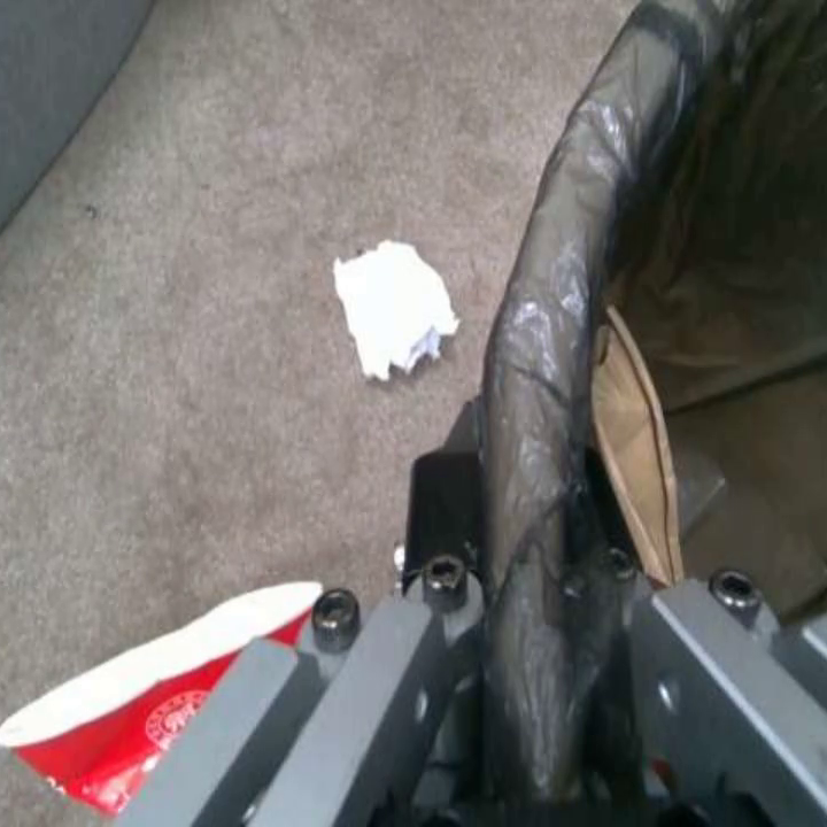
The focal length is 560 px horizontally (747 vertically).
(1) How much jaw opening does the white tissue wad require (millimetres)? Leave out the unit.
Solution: 90
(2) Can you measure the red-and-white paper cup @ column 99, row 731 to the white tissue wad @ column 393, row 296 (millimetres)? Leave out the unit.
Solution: 319
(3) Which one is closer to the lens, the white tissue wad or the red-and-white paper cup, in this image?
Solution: red-and-white paper cup
